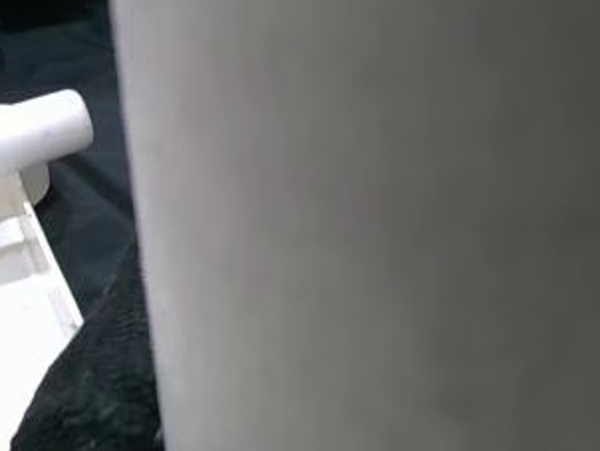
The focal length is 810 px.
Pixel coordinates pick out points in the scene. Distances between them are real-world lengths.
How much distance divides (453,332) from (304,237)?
0.01 m

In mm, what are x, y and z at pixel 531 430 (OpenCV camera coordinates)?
(16, 14, 58)

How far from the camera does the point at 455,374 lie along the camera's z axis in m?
0.06

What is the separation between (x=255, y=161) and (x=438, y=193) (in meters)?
0.01

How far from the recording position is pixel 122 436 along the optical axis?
71mm

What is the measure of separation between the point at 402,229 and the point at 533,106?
1.2 cm

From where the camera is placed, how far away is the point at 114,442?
0.07m

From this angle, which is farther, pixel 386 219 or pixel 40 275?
pixel 40 275

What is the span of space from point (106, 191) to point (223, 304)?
0.30 metres

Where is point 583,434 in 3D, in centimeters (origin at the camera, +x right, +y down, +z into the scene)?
(2.0, 1.4, 5.8)

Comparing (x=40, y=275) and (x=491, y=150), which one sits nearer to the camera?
(x=491, y=150)

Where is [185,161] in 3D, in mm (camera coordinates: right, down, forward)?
(-8, -5, 57)

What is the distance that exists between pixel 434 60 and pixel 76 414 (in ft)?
0.15

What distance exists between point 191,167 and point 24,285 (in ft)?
0.85

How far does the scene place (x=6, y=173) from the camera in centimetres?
31.2

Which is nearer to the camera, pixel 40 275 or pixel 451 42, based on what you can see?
pixel 451 42

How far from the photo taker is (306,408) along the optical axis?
0.201 ft

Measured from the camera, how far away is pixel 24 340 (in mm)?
274

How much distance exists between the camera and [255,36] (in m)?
0.05

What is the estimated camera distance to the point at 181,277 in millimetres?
62

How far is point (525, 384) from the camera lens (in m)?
0.06
